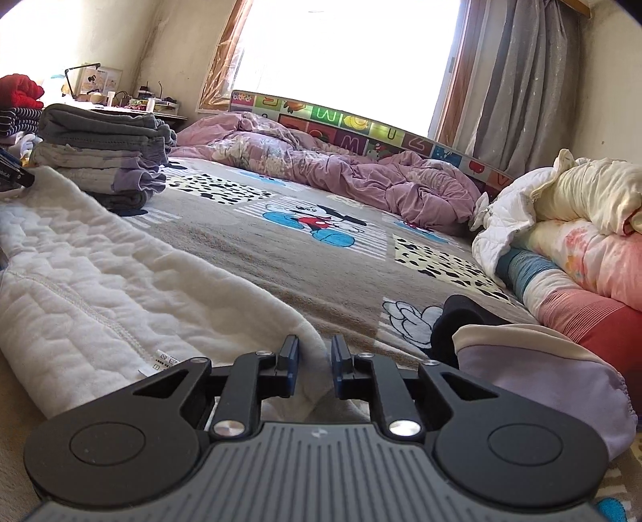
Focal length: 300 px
Q: Quick one: the surface at (252, 114) nearer the lens than the crumpled purple duvet located at (341, 172)? Reply YES or NO.
A: NO.
Q: Who's farther from the camera here, the dark sock located at (458, 321) or the lilac garment located at (541, 385)?
A: The dark sock.
Q: I'd like the distance from the camera to the surface at (452, 88). (in m)
A: 1.3 metres.
Q: Estimate the distance between the camera and the surface at (210, 92). (in m)
A: 1.6 metres.
Q: How far away from the viewer does the surface at (305, 23) sit (m)?
A: 1.4 metres.
Q: Between the dark sock located at (458, 321) and the crumpled purple duvet located at (341, 172), what's the distance (m)?
A: 1.1 metres.
